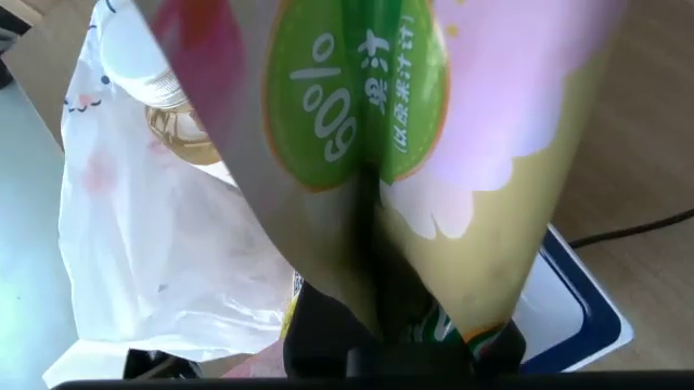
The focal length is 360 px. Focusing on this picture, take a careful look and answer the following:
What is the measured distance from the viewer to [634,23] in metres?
0.272

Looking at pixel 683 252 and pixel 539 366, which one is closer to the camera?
pixel 539 366

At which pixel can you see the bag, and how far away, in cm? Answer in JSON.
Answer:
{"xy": [163, 260], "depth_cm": 21.5}

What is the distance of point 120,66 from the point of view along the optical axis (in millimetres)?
123

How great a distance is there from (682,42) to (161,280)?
1.304ft

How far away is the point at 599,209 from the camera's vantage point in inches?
9.50

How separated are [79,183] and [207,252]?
0.083m

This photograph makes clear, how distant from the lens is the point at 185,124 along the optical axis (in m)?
0.148

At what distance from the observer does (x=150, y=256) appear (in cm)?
21.0

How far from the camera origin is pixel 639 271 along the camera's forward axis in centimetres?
22.7

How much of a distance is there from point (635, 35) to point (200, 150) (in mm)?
326

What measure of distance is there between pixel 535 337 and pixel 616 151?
160 mm

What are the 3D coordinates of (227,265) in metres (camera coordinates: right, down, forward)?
(-0.079, 0.048, 0.236)

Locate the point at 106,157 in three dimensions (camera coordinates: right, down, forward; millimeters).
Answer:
(-132, -21, 195)

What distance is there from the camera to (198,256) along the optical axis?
0.231 m

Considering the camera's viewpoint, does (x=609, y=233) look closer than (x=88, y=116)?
No

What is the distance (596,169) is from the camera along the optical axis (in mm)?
249

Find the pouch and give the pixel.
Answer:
(401, 163)

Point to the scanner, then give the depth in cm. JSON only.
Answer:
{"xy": [574, 303], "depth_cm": 17.3}
